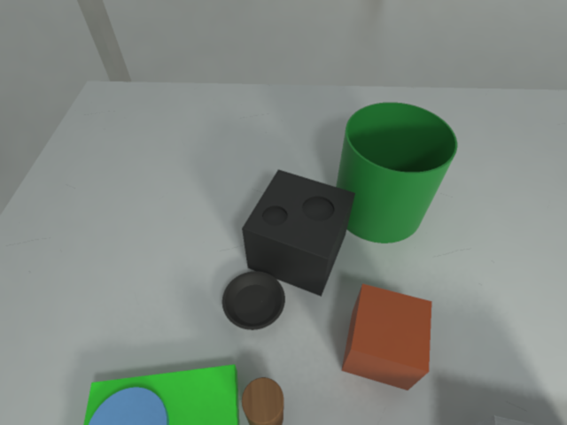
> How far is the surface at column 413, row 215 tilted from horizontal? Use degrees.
89 deg
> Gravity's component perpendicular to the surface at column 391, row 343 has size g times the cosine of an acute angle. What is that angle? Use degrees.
0 deg
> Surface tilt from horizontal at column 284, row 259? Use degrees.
90 deg
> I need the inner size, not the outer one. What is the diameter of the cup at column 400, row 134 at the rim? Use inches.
3.4 inches
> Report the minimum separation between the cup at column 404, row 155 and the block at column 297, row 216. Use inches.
0.2 inches
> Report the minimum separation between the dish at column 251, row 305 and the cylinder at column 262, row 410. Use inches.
1.8 inches
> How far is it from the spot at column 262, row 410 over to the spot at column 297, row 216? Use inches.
5.4 inches
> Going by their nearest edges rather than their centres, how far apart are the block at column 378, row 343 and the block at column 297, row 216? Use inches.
1.1 inches
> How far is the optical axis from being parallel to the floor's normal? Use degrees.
38 deg
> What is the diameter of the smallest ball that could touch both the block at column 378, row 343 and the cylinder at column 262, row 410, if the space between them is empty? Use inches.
2.0 inches
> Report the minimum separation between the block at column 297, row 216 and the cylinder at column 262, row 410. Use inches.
3.5 inches
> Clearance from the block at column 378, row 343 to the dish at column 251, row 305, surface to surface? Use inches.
2.1 inches
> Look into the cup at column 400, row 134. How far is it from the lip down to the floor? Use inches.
3.6 inches
